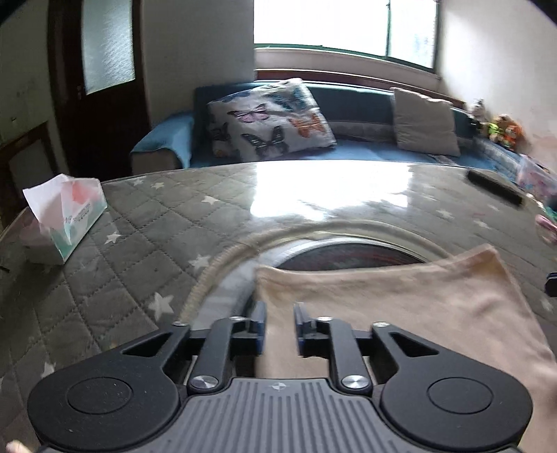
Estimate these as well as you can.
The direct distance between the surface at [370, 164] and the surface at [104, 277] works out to 45.8cm.
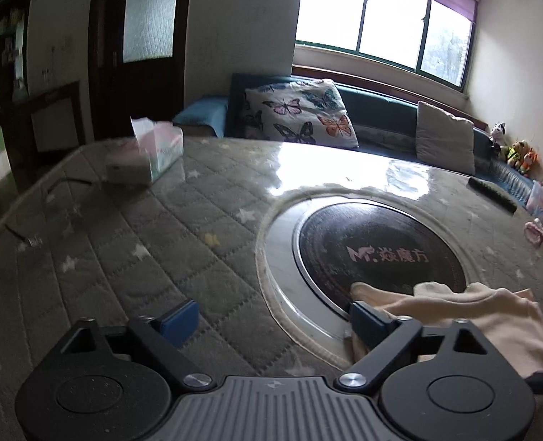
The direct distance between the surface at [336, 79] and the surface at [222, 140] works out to 187.4cm.
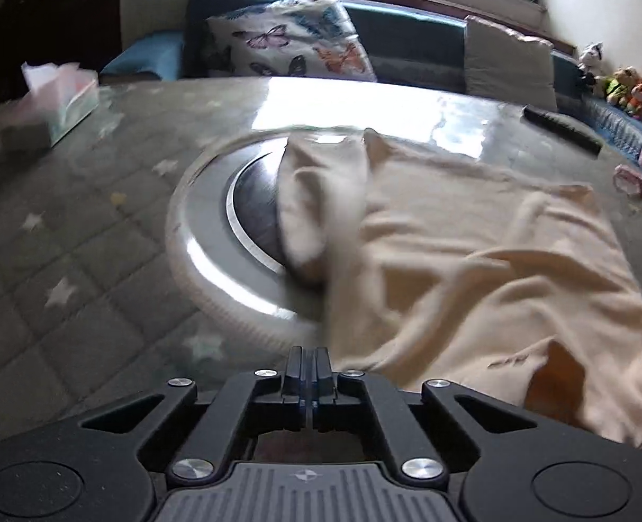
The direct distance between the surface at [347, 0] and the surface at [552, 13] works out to 175.8cm.
